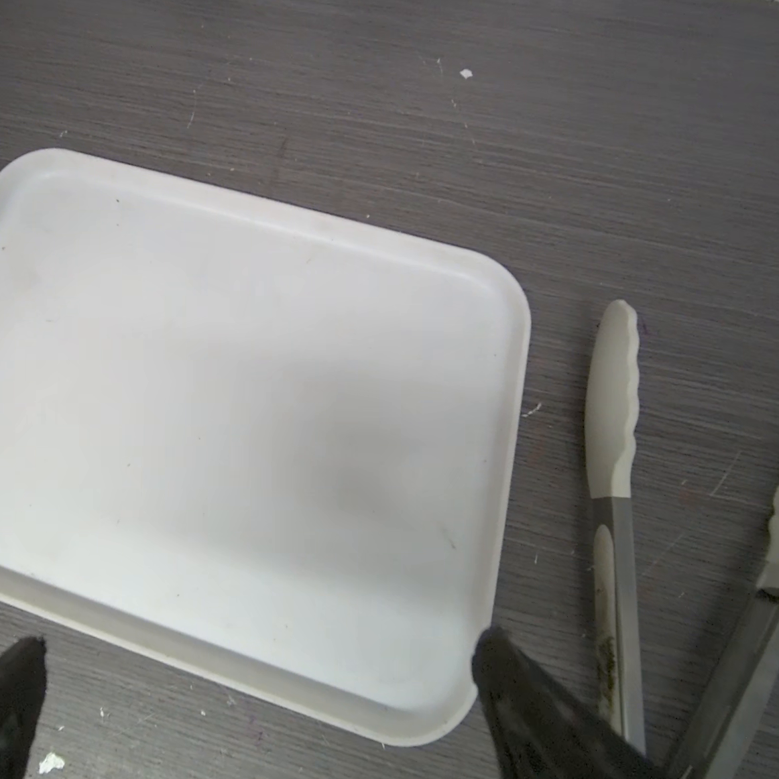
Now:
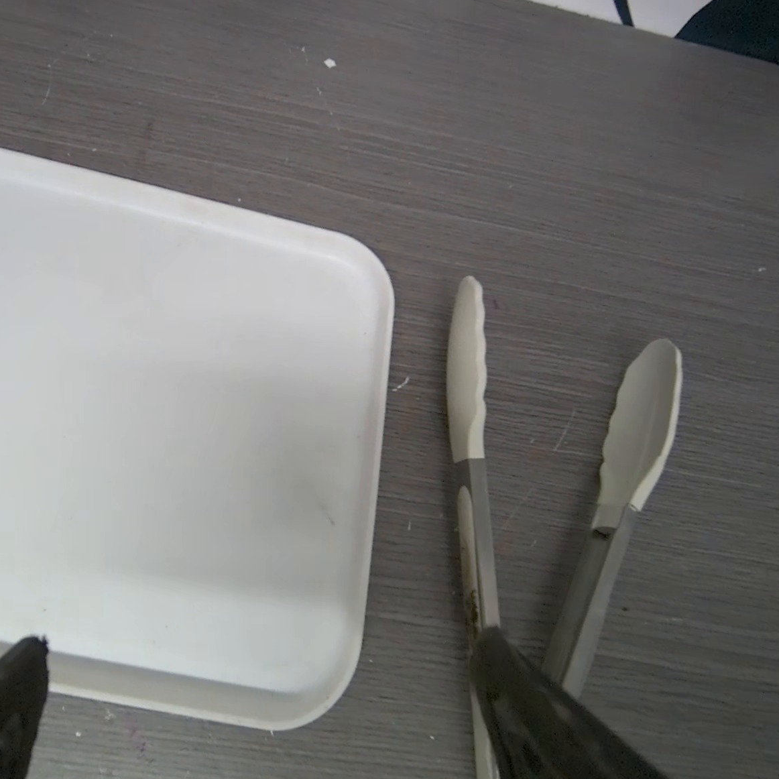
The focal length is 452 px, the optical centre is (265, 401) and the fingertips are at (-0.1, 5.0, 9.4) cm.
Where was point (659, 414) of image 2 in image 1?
out of view
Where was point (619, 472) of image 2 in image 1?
out of view
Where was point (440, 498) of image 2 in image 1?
[571, 534]
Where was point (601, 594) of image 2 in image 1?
[768, 663]
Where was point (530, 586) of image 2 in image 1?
[674, 641]
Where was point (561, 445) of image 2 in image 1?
[720, 490]
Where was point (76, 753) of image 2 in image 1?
[201, 730]
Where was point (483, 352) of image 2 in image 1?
[635, 383]
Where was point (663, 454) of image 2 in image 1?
out of view
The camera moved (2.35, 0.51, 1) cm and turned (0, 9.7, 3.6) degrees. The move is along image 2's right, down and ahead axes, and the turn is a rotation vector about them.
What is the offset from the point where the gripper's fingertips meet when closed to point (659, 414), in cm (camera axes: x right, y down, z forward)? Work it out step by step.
Match in image 1: out of view, so can't triangulate
Depth ≈ 22.5 cm
Right of the camera = (x - centre x) × depth / focal length = (659 - 265) × 22.5 / 452 = 19.6 cm
Down from the camera = (y - centre y) × depth / focal length = (414 - 401) × 22.5 / 452 = 0.6 cm
Offset = (right, down, depth) - fingertips = (19.6, 0.6, 22.5) - (-0.1, 5.0, 9.4) = (19.7, -4.4, 13.1) cm
Is that point where the fingertips would close? no
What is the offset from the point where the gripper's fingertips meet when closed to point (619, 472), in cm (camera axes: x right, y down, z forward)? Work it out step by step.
Match in image 1: out of view, so can't triangulate
Depth ≈ 22.9 cm
Right of the camera ≈ 18.0 cm
Down from the camera ≈ 3.4 cm
Offset = (right, down, depth) - fingertips = (18.0, 3.4, 22.9) - (-0.1, 5.0, 9.4) = (18.1, -1.6, 13.5) cm
Is that point where the fingertips would close? no
